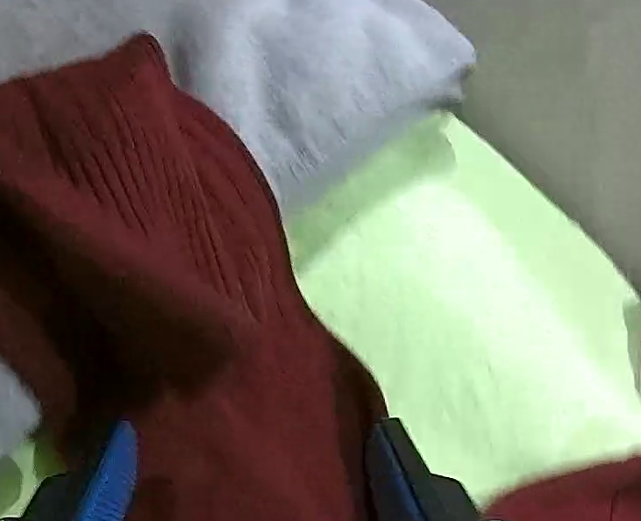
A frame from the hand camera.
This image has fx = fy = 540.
| camera range to pixel (563, 516) (mm) | 247 |
| line length pixel (5, 224) to pixel (563, 516) (mm) | 287 |
| distance camera to pixel (590, 438) (mm) | 298 |
